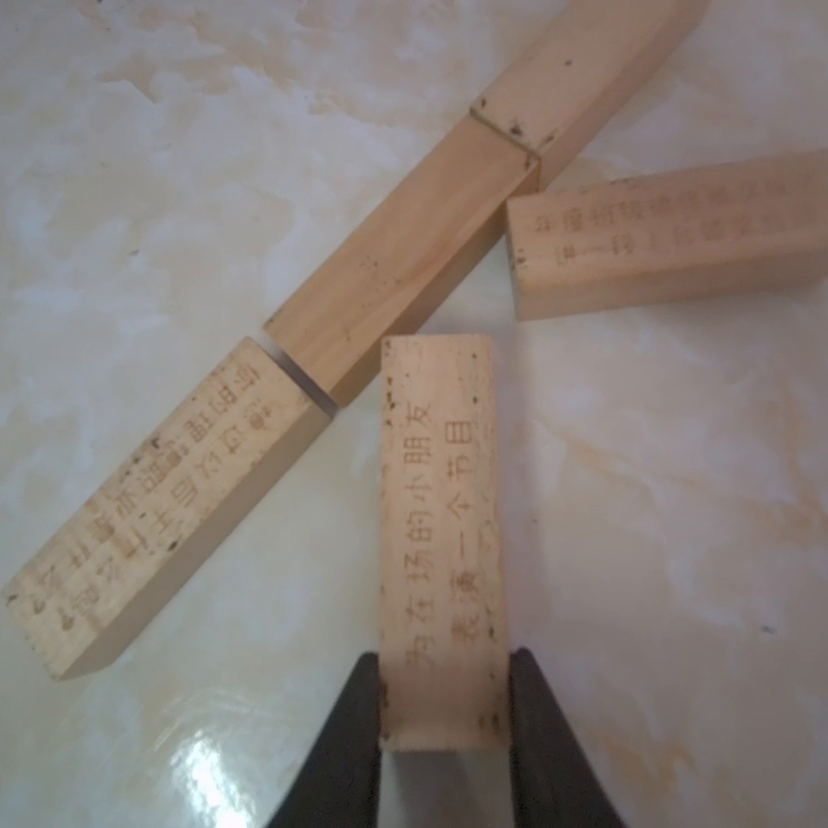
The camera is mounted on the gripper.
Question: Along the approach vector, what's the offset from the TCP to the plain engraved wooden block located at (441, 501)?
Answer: 14 mm

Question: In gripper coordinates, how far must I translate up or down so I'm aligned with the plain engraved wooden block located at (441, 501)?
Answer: up by 32 mm

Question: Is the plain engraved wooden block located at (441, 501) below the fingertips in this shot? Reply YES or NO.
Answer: NO

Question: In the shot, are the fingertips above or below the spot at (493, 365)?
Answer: below

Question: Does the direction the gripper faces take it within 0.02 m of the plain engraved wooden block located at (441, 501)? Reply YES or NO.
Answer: NO

